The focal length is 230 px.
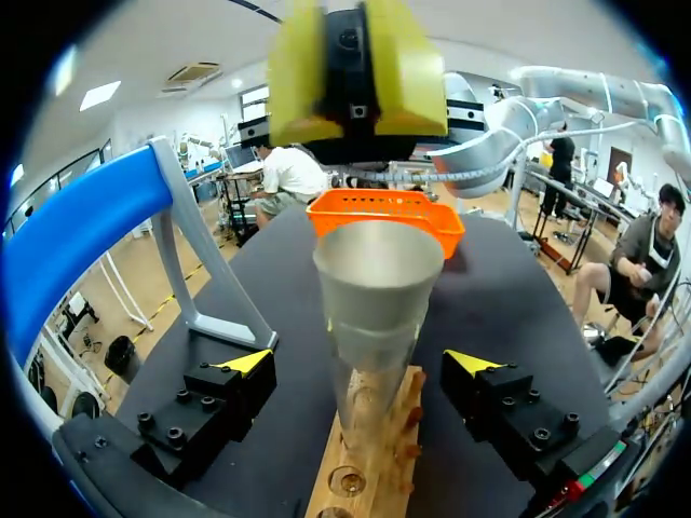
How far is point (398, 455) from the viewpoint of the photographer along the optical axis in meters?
0.144

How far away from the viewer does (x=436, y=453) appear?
0.156 meters

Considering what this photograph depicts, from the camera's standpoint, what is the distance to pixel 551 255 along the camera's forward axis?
1744mm

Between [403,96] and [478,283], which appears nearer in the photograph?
[403,96]

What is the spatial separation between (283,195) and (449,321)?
160.6 centimetres

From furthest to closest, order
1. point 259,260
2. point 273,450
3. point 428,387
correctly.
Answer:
point 259,260 → point 428,387 → point 273,450

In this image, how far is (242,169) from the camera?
5.401 feet

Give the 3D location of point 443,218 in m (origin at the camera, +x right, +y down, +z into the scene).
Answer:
(0.198, -0.118, 0.490)

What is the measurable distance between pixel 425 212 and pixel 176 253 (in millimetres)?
488

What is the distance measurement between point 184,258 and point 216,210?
1448 millimetres

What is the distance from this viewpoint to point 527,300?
1.026 ft

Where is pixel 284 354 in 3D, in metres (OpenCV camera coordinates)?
(-0.090, 0.106, 0.263)

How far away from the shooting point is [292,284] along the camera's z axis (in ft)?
1.229

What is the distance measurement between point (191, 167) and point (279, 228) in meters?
3.308

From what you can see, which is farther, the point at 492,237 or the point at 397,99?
the point at 492,237

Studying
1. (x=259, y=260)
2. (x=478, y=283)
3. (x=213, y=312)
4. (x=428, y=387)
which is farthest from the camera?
(x=259, y=260)

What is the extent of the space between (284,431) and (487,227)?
0.622 m

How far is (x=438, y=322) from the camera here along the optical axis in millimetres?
296

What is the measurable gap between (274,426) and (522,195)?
16.541ft

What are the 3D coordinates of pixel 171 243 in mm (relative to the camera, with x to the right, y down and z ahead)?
(-219, -31, 203)

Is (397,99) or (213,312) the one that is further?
(213,312)

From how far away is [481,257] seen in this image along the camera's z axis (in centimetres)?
42.3

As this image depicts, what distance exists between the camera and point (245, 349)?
10.54 inches
